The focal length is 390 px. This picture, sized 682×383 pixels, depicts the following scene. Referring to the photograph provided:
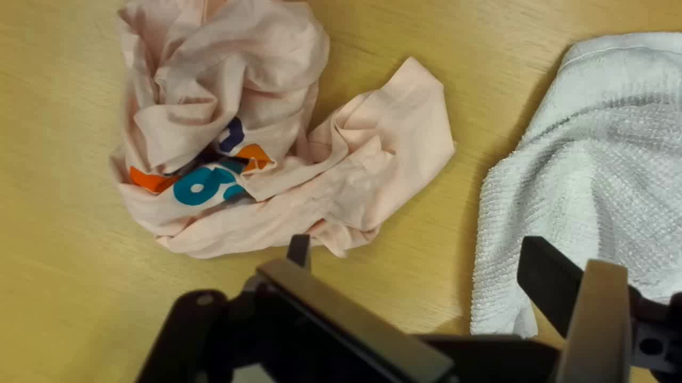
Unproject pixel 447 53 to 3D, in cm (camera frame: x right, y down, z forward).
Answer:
(8.4, -11.3, 31.5)

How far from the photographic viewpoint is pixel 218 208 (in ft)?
1.124

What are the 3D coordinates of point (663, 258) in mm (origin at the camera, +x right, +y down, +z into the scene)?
(229, 47, 280)

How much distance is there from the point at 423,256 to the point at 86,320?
34.7cm

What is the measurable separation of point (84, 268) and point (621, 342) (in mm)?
442

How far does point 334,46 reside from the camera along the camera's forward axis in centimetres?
32.2

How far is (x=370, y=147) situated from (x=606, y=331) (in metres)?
0.242

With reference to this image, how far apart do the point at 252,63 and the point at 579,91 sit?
0.248 m

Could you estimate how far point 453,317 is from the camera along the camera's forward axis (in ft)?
1.180

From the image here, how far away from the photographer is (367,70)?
324mm

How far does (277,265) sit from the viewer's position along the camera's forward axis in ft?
0.380

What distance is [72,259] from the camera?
1.273 ft

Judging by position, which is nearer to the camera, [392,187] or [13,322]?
[392,187]

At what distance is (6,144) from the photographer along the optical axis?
37.1 centimetres

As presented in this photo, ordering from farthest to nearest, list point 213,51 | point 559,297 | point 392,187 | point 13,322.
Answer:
point 13,322 > point 392,187 > point 213,51 > point 559,297

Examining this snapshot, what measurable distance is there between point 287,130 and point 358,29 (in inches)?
4.05

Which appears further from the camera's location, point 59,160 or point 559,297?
point 59,160

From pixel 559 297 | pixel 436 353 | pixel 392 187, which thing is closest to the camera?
pixel 436 353

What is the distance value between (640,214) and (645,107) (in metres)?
0.079

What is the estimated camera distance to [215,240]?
1.164 ft

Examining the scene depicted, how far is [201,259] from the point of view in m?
0.372

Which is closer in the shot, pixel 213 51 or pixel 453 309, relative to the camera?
pixel 213 51

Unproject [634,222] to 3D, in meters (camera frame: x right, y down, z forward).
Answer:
(0.215, 0.022, 0.289)
